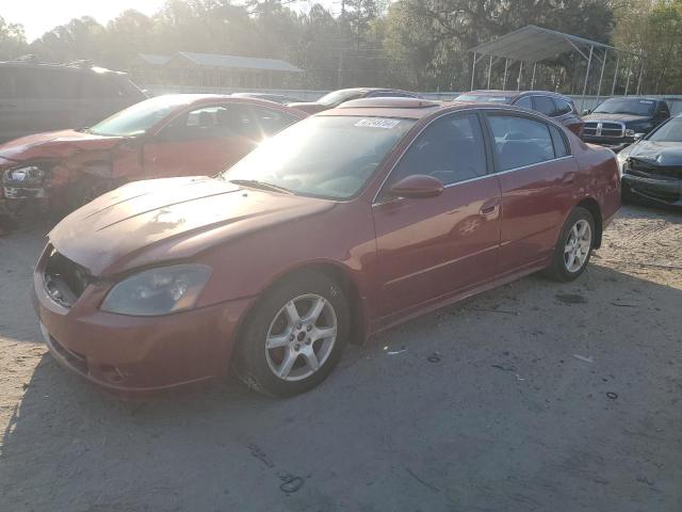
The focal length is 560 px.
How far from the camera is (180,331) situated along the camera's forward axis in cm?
265

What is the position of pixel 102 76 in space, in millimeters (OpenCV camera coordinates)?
(-3874, -2921, 9109)

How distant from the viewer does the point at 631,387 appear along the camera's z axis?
335cm

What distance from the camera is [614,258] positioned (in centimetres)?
598

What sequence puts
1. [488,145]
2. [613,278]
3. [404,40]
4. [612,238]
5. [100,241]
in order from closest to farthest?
1. [100,241]
2. [488,145]
3. [613,278]
4. [612,238]
5. [404,40]

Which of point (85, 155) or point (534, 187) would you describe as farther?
point (85, 155)

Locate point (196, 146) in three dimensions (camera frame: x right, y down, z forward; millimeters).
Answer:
(-1688, -1277, 6547)

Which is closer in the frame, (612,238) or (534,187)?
(534,187)

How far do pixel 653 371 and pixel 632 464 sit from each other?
3.61ft

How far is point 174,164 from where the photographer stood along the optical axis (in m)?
6.41

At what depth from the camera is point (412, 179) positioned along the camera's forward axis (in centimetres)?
338

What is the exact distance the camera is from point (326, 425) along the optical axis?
292 centimetres

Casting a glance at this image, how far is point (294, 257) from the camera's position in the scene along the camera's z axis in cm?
296

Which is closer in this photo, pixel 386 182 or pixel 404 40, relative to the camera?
pixel 386 182

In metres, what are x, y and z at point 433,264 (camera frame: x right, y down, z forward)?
(0.61, 0.05, 3.69)

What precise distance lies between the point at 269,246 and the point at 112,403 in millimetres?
1214

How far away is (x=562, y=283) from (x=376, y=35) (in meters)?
57.9

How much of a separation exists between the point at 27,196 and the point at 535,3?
41.0 m

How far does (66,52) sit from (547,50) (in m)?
65.5

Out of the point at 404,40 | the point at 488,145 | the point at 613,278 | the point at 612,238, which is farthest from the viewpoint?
the point at 404,40

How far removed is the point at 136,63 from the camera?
173 feet

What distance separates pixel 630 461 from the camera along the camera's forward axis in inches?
105

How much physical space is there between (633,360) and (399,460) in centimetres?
198
